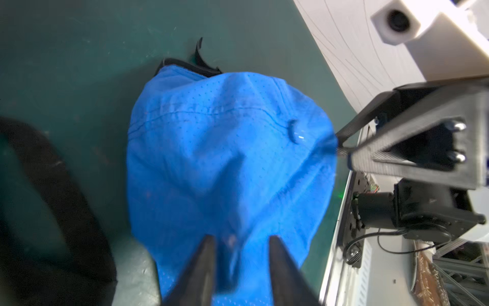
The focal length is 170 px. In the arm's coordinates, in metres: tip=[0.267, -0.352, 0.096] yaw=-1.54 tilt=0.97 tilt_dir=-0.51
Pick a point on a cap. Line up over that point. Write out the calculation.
Cap: at (224, 159)
Where the gripper would land: (188, 231)
Error right in the image ≈ -0.017 m (measured in the arm's xy plane; from this camera angle, the point appears right of the landing spot)
Error up in the image ≈ 0.043 m
Image right, in the arm's axes = (cos(yaw), sin(yaw)) = (cos(-1.54), sin(-1.54)) = (0.031, -1.000)
Image up, in the arm's axes = (-sin(yaw), cos(yaw)) = (1.000, 0.031)
Move = error right × image right + error up × image up = -0.017 × (0.031, -1.000) + 0.043 × (1.000, 0.031) = (0.042, 0.018) m
New position = tip + move = (0.267, -0.352) + (0.042, 0.018) = (0.309, -0.334) m
Distance to move = √(0.042² + 0.018²) = 0.046 m
Lined up before the move (within 0.02 m)? 0.046 ≥ 0.02, so no
